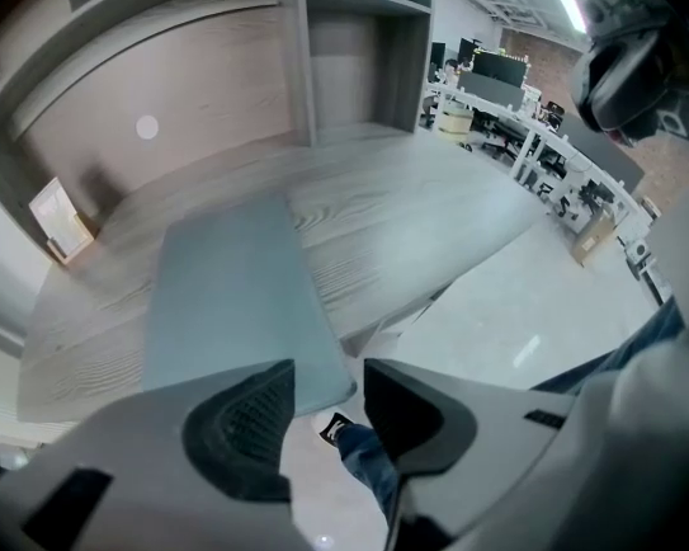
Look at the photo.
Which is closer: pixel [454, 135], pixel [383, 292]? pixel [383, 292]
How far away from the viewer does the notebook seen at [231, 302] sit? 13.6 centimetres
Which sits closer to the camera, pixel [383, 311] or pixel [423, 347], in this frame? pixel [383, 311]
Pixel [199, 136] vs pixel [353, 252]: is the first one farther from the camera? yes
